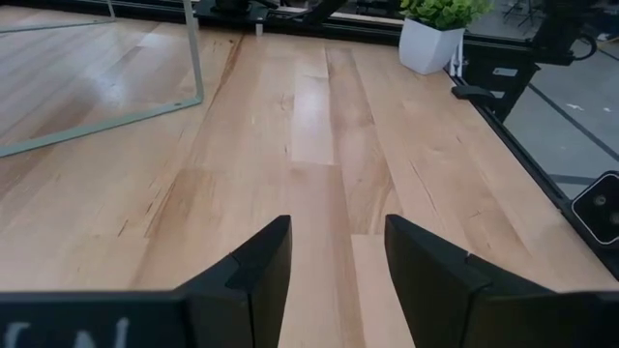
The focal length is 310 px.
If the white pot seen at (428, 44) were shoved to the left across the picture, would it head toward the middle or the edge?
the middle
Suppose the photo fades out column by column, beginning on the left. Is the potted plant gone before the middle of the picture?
no
